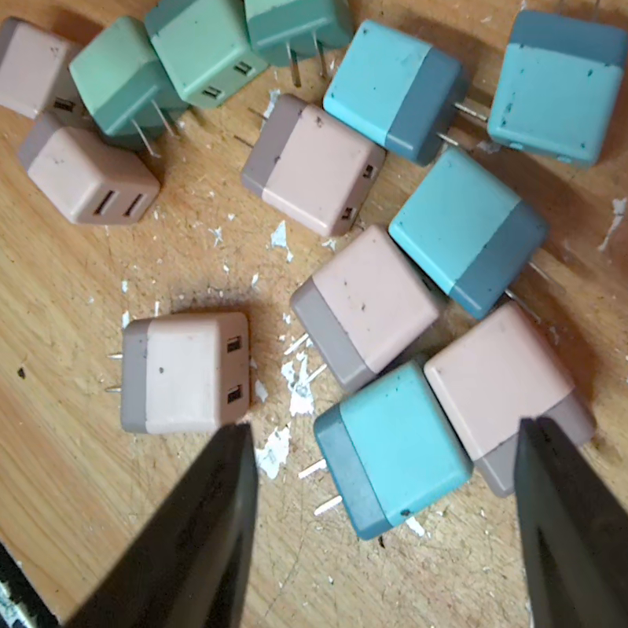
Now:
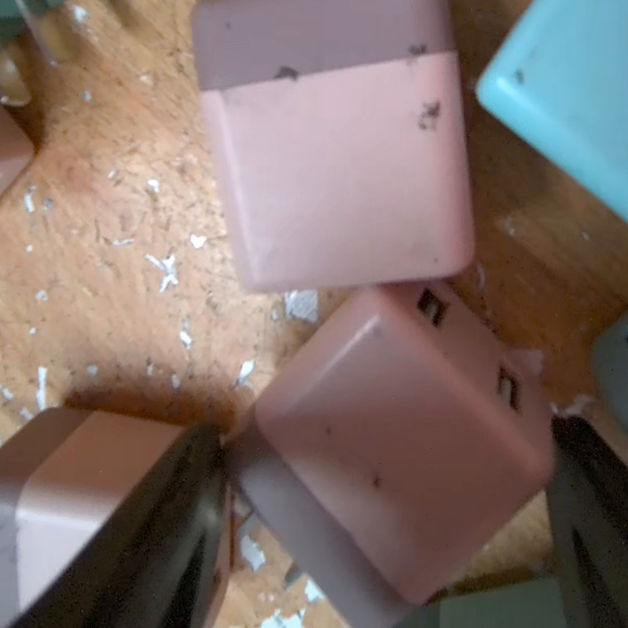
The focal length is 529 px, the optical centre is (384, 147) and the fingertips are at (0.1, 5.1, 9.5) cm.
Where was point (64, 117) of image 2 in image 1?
[173, 170]
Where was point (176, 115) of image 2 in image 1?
[221, 159]
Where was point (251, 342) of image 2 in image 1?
[257, 263]
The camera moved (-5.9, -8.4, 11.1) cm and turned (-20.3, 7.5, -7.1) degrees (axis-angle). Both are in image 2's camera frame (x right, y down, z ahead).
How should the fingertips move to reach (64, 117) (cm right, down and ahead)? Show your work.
Match in image 1: (173, 170)
Lens distortion: small
With the camera's turn undone = (173, 170) rotated by (20.3, -7.5, 7.1) degrees = (82, -63)
Parallax in y = -63 - 117 = -180 px
Pixels from centre = -63 - 147 = -210 px
Depth = (focal length * move down - pixels from centre * move ahead) / parallax = (529 * (-8.4) - (-210) * 11.1) / (-180) = (-4443.6 - (-2331)) / (-180) = -2112.6 / (-180) = 11.7 cm
Right of the camera = (x - centre x) * depth / focal length = (64 - 384) * 11.7 / 529 = -7.1 cm
Down from the camera = (y - centre y) * depth / focal length = (117 - 147) * 11.7 / 529 = -0.7 cm
From the fingertips = (right, down, depth) - fingertips = (-7.1, -0.7, 11.7) - (0.1, 5.1, 9.5) = (-7.2, -5.8, 2.2) cm
Would closing now pinch that exact spot? no
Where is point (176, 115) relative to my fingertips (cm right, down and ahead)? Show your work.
Match in image 1: (221, 159)
Lens distortion: small
With the camera's turn undone = (221, 159) rotated by (20.3, -7.5, 7.1) degrees = (139, -68)
Parallax in y = -68 - 115 = -183 px
Pixels from centre = -68 - 147 = -215 px
Depth = (focal length * move down - pixels from centre * move ahead) / parallax = (529 * (-8.4) - (-215) * 11.1) / (-183) = (-4443.6 - (-2386.5)) / (-183) = -2057.1 / (-183) = 11.2 cm
Right of the camera = (x - centre x) * depth / focal length = (176 - 384) * 11.2 / 529 = -4.4 cm
Down from the camera = (y - centre y) * depth / focal length = (115 - 147) * 11.2 / 529 = -0.7 cm
From the fingertips = (right, down, depth) - fingertips = (-4.4, -0.7, 11.2) - (0.1, 5.1, 9.5) = (-4.5, -5.8, 1.7) cm
Would closing now pinch that exact spot? no
